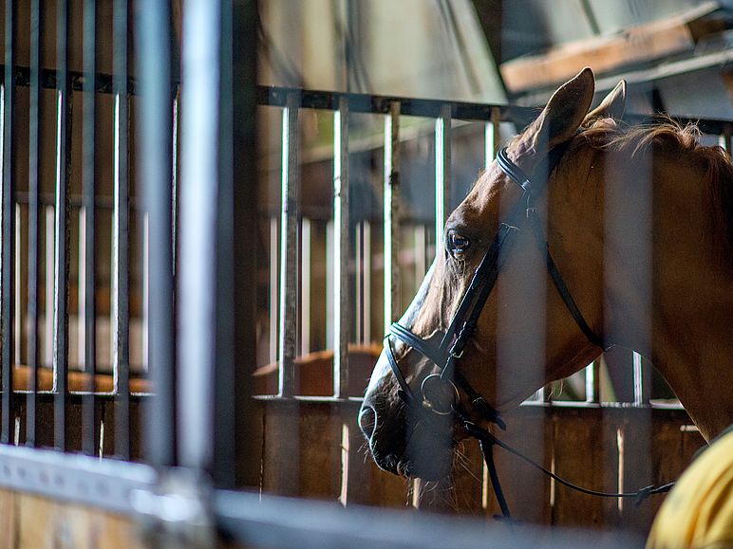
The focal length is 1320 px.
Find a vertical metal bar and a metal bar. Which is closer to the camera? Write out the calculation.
Vertical metal bar: pixel (342, 247), depth ≈ 293.2 cm
Metal bar: pixel (393, 529), depth ≈ 150.6 cm
Depths: 150.6 < 293.2
Closer to the camera: metal bar
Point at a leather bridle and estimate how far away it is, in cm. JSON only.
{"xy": [463, 328], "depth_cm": 232.0}
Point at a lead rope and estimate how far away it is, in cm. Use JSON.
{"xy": [498, 488], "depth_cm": 237.4}
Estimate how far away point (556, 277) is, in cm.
224.8
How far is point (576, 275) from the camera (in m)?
2.254
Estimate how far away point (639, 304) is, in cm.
220.8
